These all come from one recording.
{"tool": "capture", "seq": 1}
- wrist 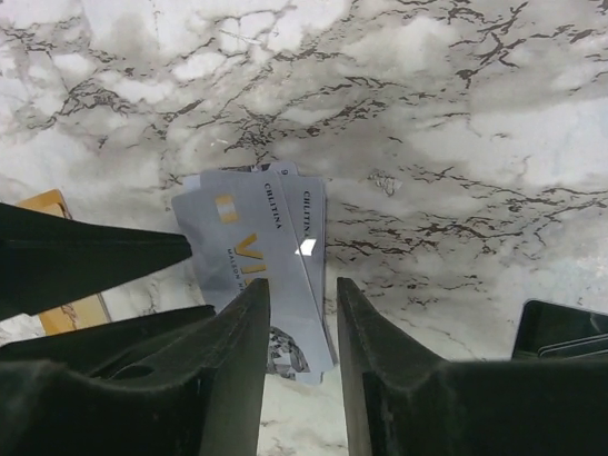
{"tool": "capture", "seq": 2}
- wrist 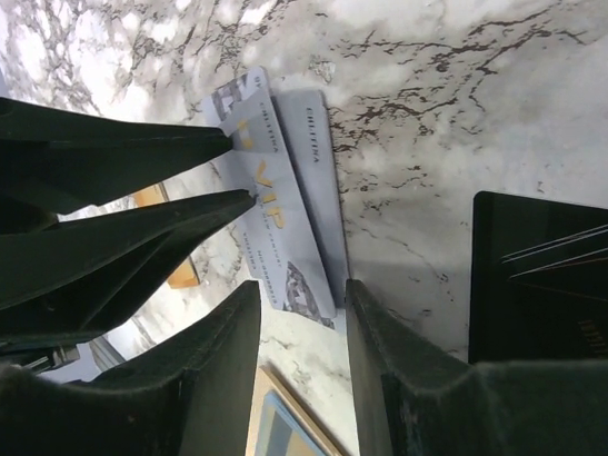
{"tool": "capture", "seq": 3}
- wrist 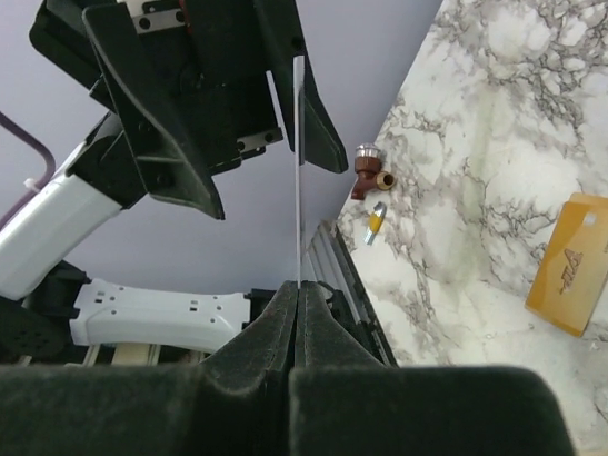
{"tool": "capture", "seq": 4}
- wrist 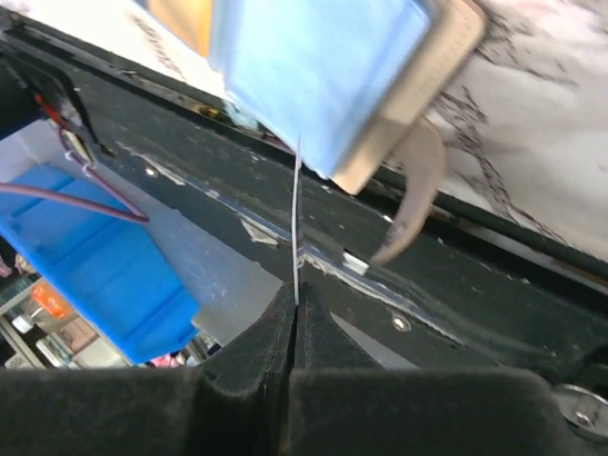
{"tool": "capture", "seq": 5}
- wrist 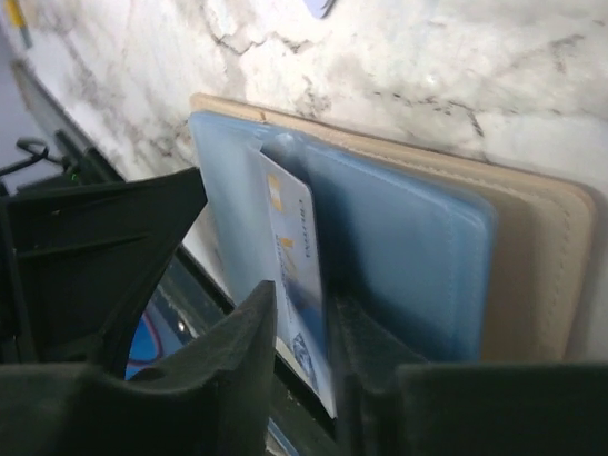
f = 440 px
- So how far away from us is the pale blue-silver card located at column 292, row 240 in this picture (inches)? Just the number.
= 5.2
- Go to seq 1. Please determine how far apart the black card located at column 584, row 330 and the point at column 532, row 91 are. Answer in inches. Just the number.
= 3.1
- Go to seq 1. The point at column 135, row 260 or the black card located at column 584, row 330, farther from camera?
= point at column 135, row 260
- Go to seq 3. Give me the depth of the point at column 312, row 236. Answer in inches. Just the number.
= 33.6
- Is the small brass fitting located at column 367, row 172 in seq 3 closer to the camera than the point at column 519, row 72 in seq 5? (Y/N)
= N
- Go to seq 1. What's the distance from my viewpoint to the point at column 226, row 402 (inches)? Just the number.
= 3.1
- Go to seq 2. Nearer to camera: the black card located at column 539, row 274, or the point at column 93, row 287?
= black card located at column 539, row 274
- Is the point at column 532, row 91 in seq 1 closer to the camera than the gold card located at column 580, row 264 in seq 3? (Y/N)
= Y
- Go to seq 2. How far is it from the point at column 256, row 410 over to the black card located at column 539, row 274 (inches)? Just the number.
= 7.4
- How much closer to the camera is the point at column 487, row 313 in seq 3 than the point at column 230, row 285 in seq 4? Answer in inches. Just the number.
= 2.9
